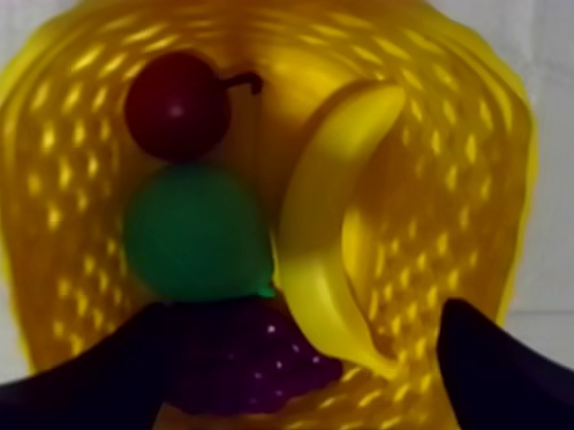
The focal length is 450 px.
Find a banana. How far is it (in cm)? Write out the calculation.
Pixel: (327, 231)
Edges: (335, 356), (341, 99)
Size in pixels = sqrt((341 - 335)^2 + (356 - 99)^2) = 257 px
Physical size: about 13.0 cm
Depth = focal length * physical size / size in pixels = 450 * 13.0 / 257 = 22.8 cm
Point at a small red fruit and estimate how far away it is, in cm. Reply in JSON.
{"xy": [176, 107], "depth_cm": 16.2}
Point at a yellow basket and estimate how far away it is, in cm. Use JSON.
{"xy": [467, 173], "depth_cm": 18.3}
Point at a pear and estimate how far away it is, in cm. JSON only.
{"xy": [196, 231], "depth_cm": 17.5}
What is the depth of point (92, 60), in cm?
13.3
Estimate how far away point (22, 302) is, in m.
0.120
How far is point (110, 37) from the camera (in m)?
0.126
